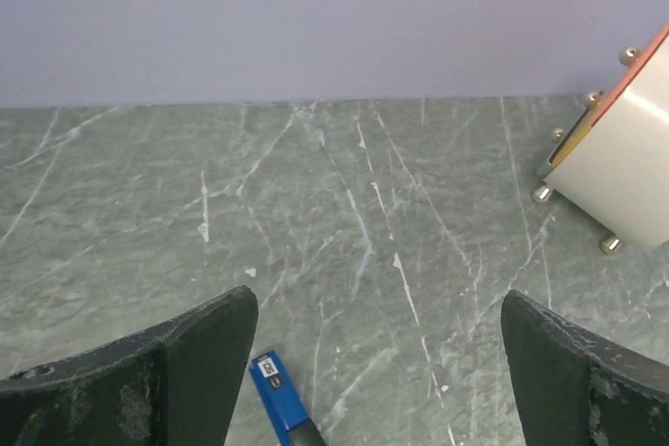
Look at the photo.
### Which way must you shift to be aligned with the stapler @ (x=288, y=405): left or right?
Left

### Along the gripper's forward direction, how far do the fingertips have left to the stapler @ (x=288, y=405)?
5.7 cm

